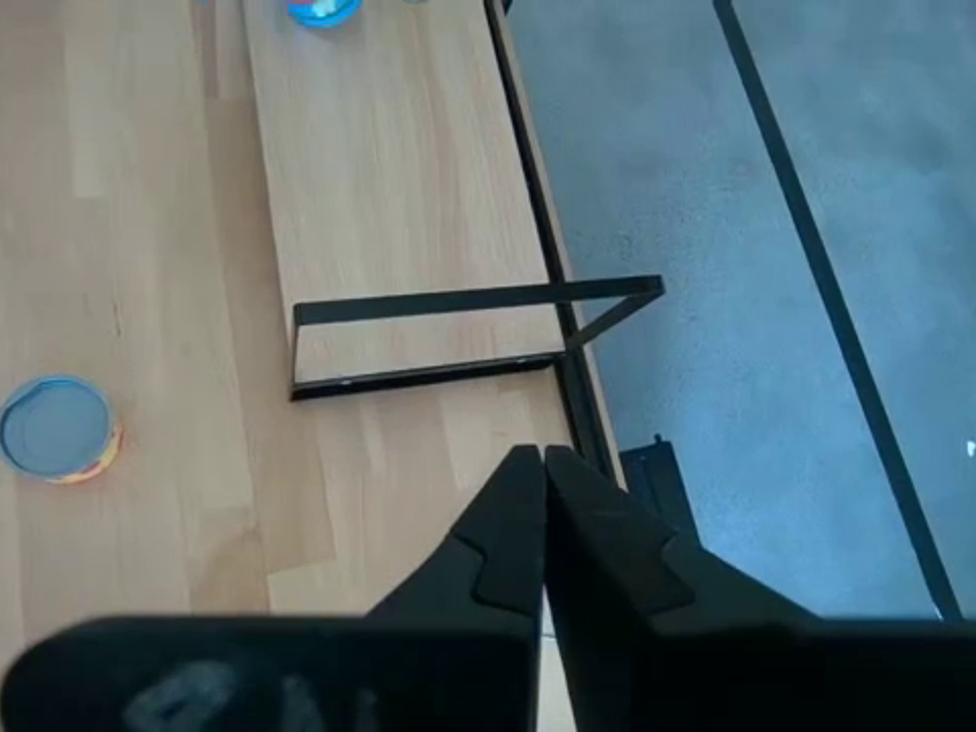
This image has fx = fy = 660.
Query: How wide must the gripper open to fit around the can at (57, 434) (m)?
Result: 0.069
